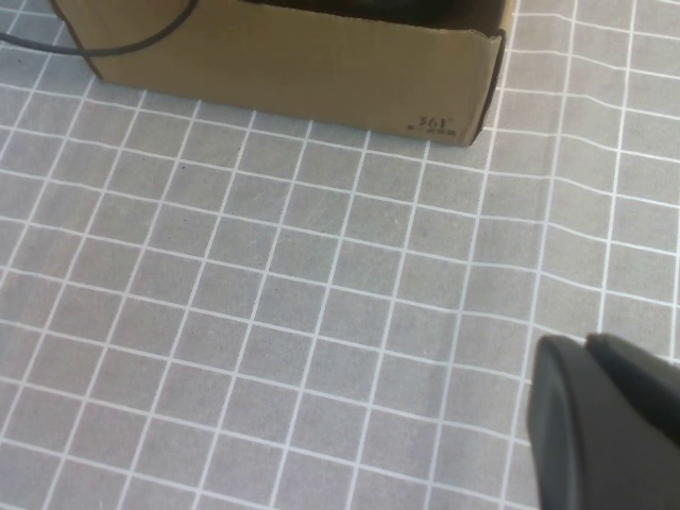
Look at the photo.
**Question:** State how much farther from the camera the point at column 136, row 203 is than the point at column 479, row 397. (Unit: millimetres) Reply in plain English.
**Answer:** by 77 mm

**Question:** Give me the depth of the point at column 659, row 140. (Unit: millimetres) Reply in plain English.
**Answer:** It's 499 mm away.

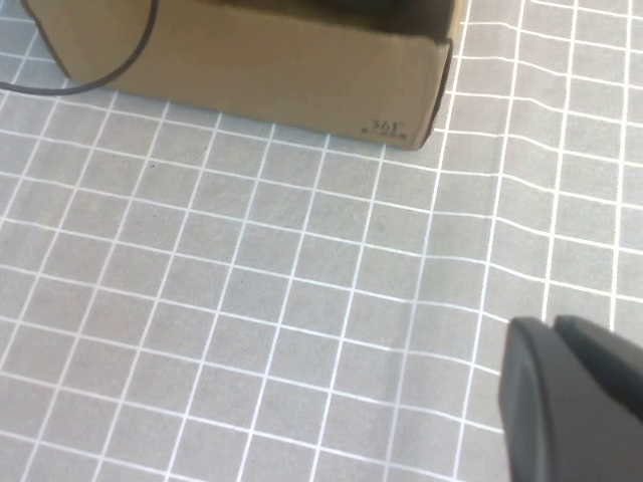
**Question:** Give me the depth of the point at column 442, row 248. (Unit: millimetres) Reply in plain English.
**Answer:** It's 471 mm away.

